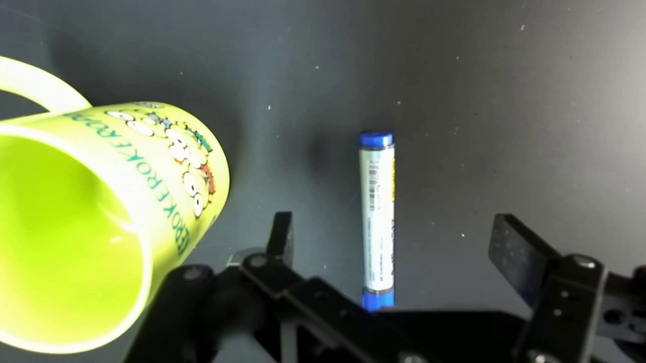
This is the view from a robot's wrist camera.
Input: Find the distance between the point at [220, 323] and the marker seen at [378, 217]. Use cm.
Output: 11.1 centimeters
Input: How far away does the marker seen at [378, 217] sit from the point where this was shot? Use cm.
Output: 20.1 centimeters
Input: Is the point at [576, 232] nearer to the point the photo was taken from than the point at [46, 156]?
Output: no
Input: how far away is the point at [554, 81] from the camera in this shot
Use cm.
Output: 19.3 centimeters
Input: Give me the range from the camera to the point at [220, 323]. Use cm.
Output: 11.1 centimeters
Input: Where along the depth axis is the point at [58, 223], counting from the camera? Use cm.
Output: 18.4 centimeters
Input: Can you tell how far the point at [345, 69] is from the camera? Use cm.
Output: 19.5 centimeters
